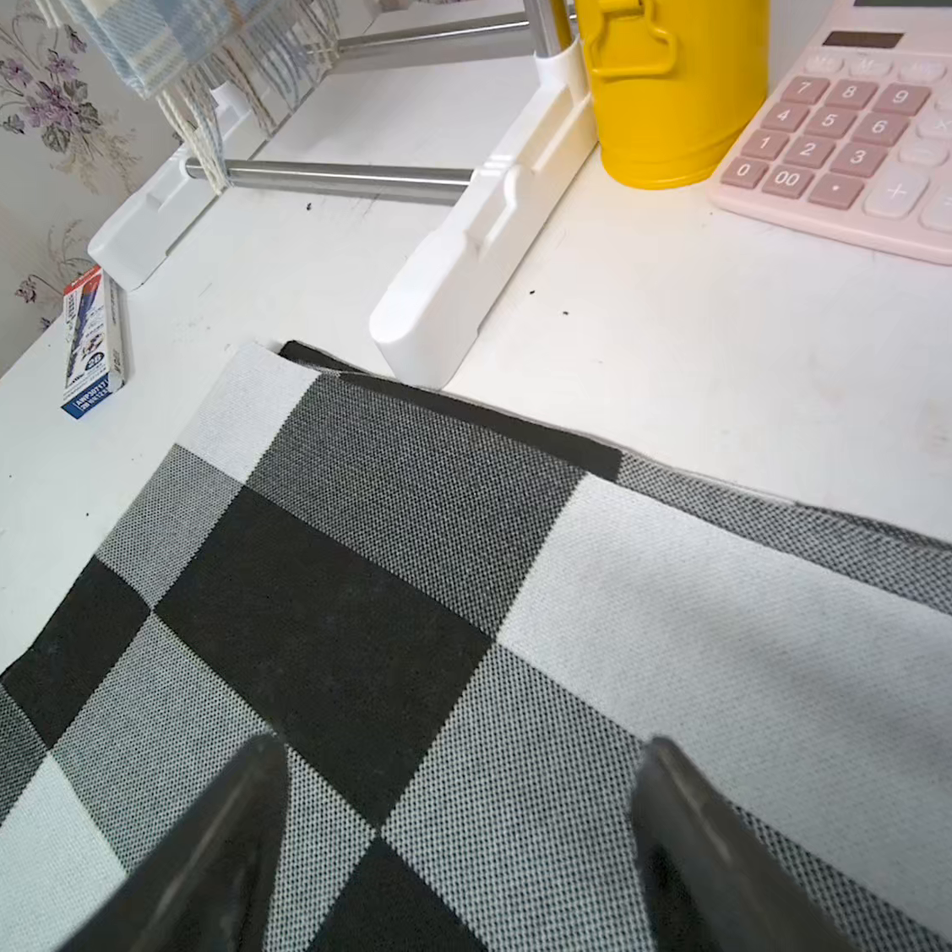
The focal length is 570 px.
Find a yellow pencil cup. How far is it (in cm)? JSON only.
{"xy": [675, 70], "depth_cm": 26.7}
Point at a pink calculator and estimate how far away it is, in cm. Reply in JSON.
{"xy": [930, 114], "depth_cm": 24.6}
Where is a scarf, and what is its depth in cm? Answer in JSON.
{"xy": [421, 623], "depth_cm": 23.5}
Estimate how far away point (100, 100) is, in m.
0.578
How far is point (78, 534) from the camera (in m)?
0.369
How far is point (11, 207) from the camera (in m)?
0.551
